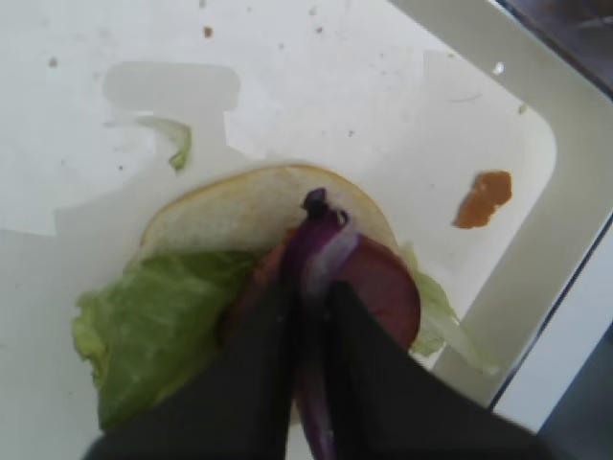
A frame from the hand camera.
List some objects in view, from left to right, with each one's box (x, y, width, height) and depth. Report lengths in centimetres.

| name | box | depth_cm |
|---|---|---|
| white tray | [0, 0, 613, 459] | 16.9 |
| green lettuce leaf | [72, 252, 187, 178] | 11.6 |
| bread bun | [132, 165, 265, 98] | 14.1 |
| green lettuce scrap | [137, 116, 56, 56] | 14.3 |
| green lettuce scrap | [401, 245, 97, 131] | 15.9 |
| brown food crumb | [453, 171, 59, 58] | 17.2 |

